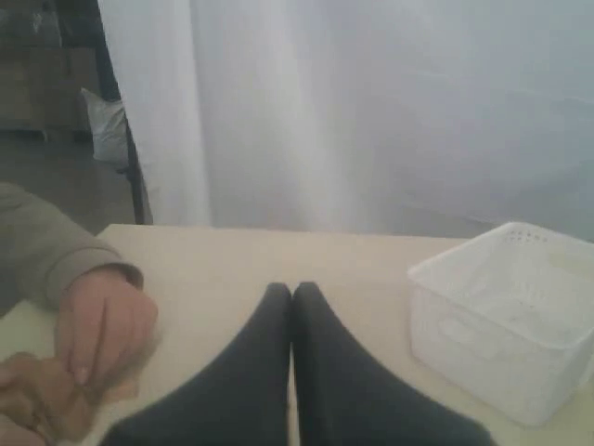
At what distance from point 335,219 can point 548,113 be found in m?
0.453

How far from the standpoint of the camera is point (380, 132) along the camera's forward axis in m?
0.915

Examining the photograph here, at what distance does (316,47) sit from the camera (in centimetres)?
86.2

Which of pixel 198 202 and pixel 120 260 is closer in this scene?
pixel 120 260

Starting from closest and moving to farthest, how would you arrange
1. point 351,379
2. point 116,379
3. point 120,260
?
point 351,379 < point 116,379 < point 120,260

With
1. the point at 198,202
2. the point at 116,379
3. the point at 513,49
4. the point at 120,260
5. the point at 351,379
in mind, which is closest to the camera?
the point at 351,379

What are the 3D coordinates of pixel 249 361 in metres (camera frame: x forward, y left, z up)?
(0.077, 0.008, -0.027)

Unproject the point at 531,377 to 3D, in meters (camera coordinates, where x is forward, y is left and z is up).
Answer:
(0.358, -0.183, -0.136)

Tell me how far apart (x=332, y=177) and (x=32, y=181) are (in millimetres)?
2752

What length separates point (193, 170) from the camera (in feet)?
3.174

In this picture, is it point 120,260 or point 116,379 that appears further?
point 120,260

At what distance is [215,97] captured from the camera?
904 millimetres

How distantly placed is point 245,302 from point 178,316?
7.7 cm

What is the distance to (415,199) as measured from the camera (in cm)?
95.9

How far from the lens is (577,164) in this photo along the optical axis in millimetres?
883

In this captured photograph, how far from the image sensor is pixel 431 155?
3.018 feet

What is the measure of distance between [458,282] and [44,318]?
45.4cm

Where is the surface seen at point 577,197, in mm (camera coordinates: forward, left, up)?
(904, -553, 10)

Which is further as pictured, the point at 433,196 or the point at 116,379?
the point at 433,196

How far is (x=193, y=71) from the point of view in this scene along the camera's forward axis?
34.90 inches

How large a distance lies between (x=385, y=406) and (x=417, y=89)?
87.7 centimetres

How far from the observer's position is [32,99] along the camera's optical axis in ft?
11.648

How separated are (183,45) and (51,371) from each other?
2.154 ft
